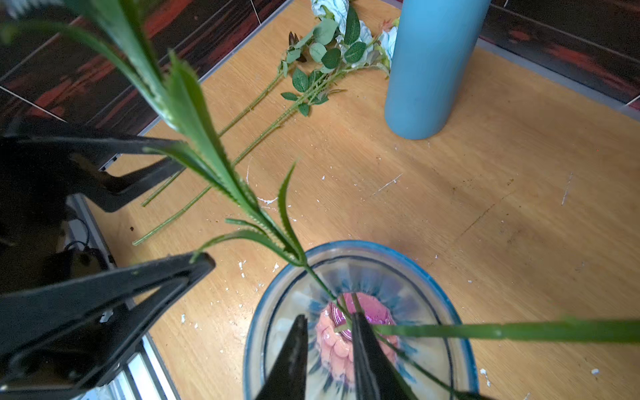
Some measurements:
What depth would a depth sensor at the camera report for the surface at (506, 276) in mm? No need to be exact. 282 millimetres
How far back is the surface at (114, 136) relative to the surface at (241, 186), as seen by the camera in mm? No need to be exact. 71 millimetres
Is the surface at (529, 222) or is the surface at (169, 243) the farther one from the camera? the surface at (169, 243)
